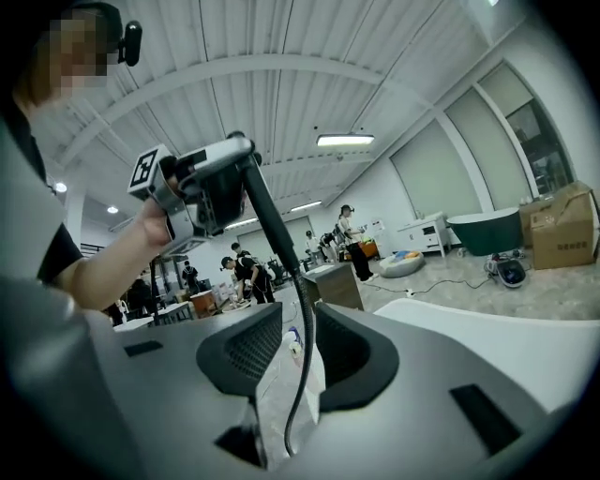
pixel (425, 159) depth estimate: 2.291 m
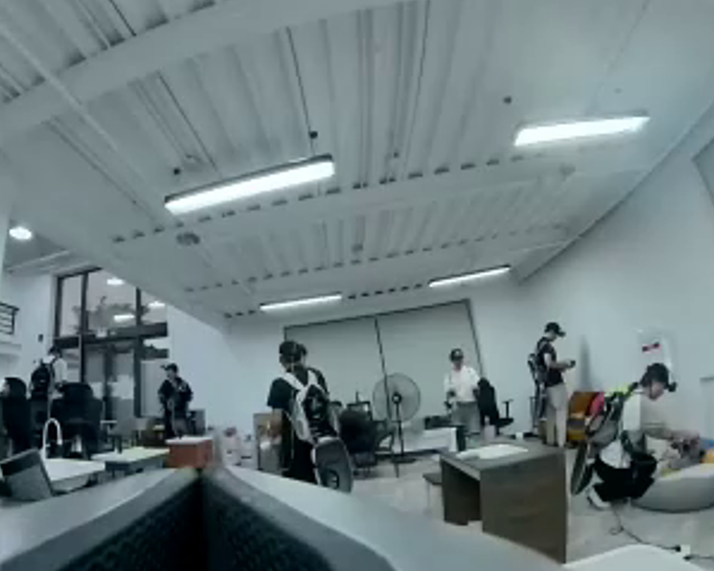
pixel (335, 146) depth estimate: 2.631 m
